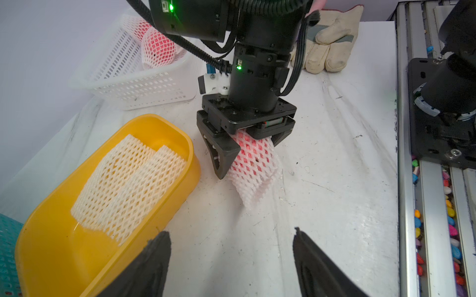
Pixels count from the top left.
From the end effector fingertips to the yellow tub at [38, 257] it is 30 cm.
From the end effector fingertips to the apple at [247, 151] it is 11 cm.
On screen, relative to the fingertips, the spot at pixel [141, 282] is lower.
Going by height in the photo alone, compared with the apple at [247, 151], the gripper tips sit lower.
